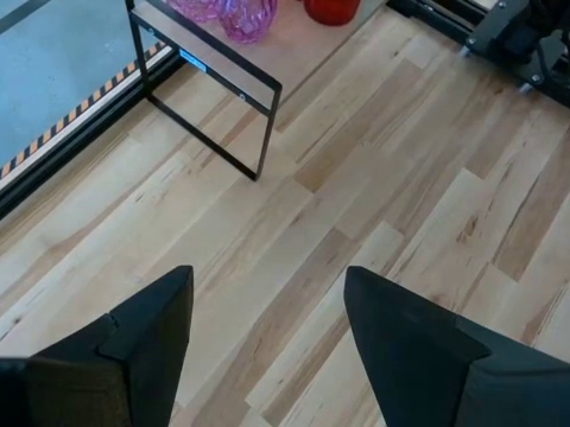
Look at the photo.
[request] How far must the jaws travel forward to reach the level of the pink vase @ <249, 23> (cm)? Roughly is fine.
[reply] 33
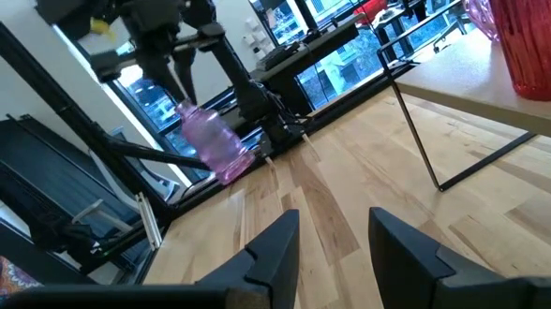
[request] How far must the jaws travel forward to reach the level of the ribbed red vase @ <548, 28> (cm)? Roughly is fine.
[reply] 5
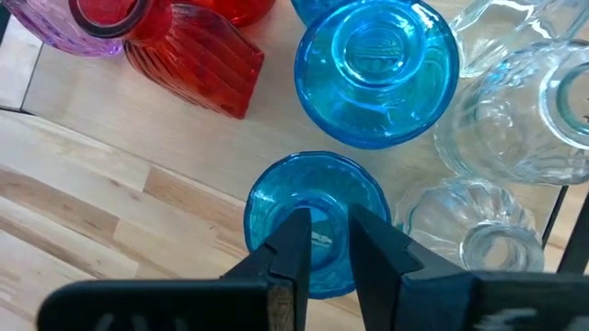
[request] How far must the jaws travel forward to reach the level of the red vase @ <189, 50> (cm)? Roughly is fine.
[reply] 6
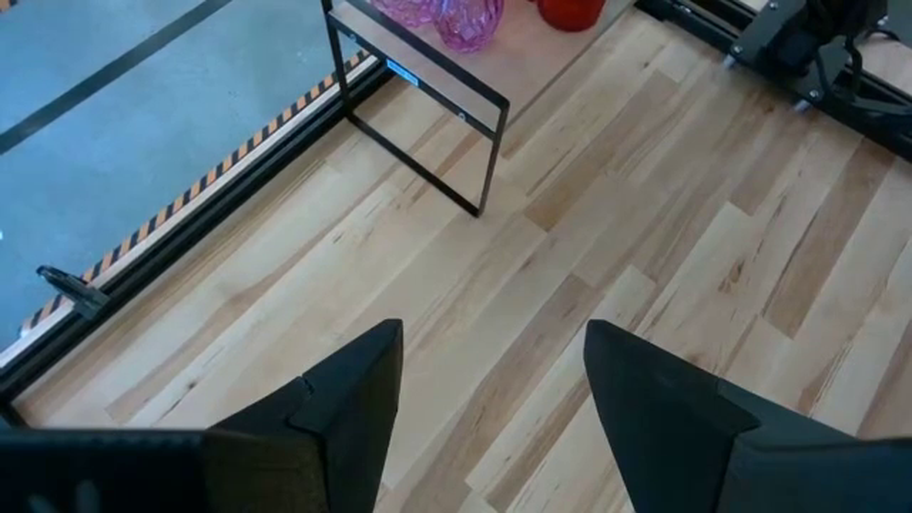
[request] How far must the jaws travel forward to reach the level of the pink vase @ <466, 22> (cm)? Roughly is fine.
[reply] 33
